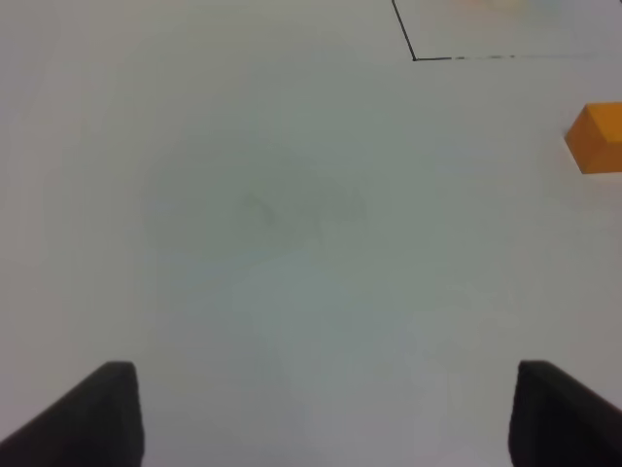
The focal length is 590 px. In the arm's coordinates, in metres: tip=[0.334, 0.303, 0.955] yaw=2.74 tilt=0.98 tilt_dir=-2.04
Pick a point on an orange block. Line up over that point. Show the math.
Orange block: at (595, 136)
Where the gripper would land: below the image
Gap right in the image ≈ 0.222 m
Gap up in the image ≈ 0.253 m
Image right, in the arm's axes = (cos(yaw), sin(yaw)) = (cos(2.74), sin(2.74)) = (-0.920, 0.391)
Image up, in the arm's axes = (-sin(yaw), cos(yaw)) = (-0.391, -0.920)
Move = gap right · image right + gap up · image up = 0.222 · (-0.920, 0.391) + 0.253 · (-0.391, -0.920) = (-0.303, -0.146) m
Goal = tip + move = (0.334, 0.303) + (-0.303, -0.146) = (0.031, 0.157) m
Length of the move = √((-0.303)² + (-0.146)²) = 0.336 m
Lined up before the move (within 0.02 m)? 0.336 ≥ 0.02, so no
